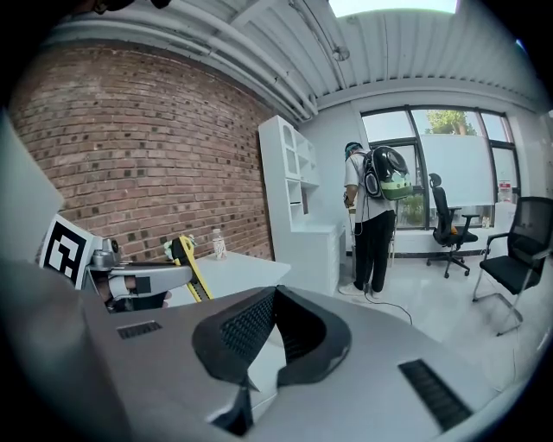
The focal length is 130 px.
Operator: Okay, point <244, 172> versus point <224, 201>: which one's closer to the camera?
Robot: Point <224, 201>
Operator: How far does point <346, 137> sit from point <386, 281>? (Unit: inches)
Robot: 84 inches
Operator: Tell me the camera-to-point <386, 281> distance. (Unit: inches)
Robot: 45 inches
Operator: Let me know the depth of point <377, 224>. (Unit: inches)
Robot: 36 inches
